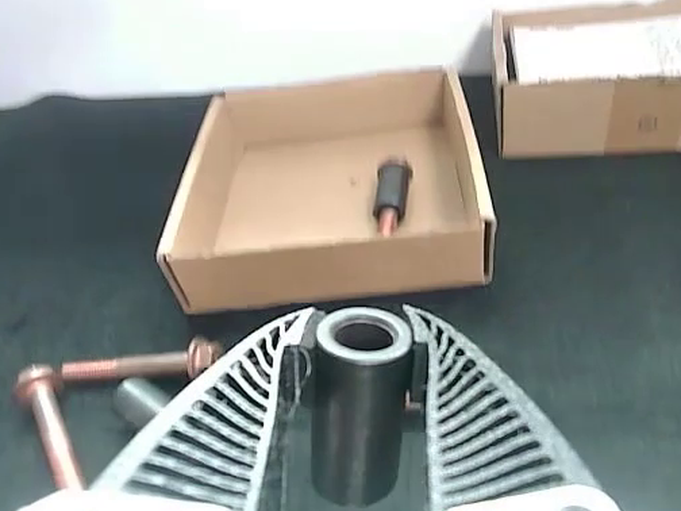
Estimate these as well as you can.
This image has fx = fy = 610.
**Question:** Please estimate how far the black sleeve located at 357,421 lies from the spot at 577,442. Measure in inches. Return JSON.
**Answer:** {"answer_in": 5.9}

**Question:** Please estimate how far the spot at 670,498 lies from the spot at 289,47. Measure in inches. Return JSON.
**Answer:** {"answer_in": 14.8}

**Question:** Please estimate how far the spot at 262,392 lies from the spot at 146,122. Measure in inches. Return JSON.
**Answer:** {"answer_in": 16.1}

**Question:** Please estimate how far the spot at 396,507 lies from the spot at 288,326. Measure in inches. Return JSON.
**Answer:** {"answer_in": 5.2}

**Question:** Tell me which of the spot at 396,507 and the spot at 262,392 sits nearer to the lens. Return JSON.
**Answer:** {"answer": "spot at 262,392"}

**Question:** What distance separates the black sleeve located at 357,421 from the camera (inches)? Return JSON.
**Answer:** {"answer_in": 4.8}

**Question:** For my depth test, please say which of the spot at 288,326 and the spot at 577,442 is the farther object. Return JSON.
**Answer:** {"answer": "spot at 577,442"}

